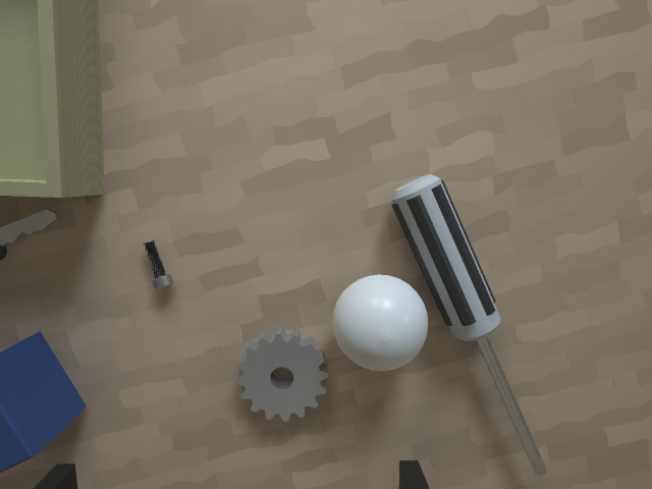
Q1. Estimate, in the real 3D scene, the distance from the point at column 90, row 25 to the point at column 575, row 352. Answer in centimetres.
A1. ~27.7 cm

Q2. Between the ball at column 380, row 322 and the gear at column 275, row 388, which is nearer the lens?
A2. That's the ball.

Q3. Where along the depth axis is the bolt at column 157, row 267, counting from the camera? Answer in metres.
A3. The depth is 0.220 m.

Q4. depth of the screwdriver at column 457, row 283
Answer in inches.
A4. The camera is 8.0 in from the screwdriver at column 457, row 283.

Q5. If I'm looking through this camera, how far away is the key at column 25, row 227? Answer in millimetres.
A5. Roughly 220 mm from the viewpoint.

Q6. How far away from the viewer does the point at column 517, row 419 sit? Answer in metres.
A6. Maybe 0.222 m.

